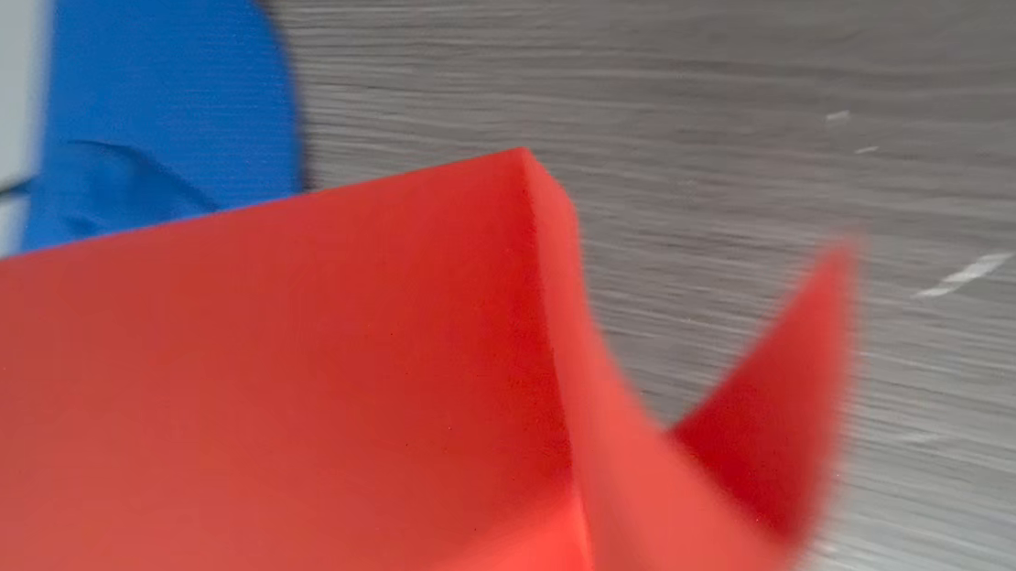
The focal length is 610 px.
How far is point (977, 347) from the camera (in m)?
0.18
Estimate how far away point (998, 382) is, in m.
0.18
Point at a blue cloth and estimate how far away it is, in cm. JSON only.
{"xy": [168, 137], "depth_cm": 24.6}
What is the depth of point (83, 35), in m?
0.25
